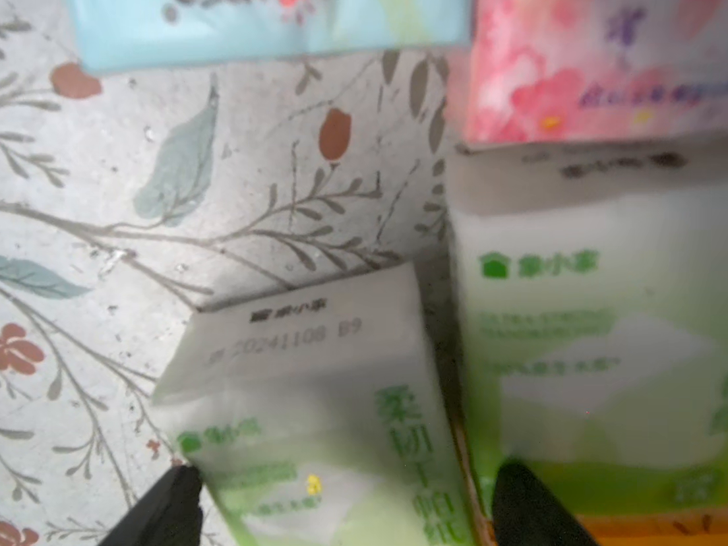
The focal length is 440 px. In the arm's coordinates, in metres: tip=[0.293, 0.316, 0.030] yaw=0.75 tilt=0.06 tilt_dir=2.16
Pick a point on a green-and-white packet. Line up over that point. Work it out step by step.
Green-and-white packet: pixel (329, 467)
Spot straight below the gripper: (356, 489)
Gap right in the picture ≈ -0.005 m
Gap up in the picture ≈ 0.012 m
Picture right, in the arm's axes = (cos(yaw), sin(yaw)) = (cos(0.75), sin(0.75)) = (0.732, 0.682)
Picture up, in the arm's axes = (-sin(yaw), cos(yaw)) = (-0.682, 0.732)
Move = gap right · picture right + gap up · picture up = -0.005 · (0.732, 0.682) + 0.012 · (-0.682, 0.732) = (-0.012, 0.005) m
Goal = tip + move = (0.293, 0.316) + (-0.012, 0.005) = (0.281, 0.321) m
Length of the move = √((-0.012)² + 0.005²) = 0.013 m
Lined up before the move (within 0.02 m)? 0.013 < 0.02, so yes
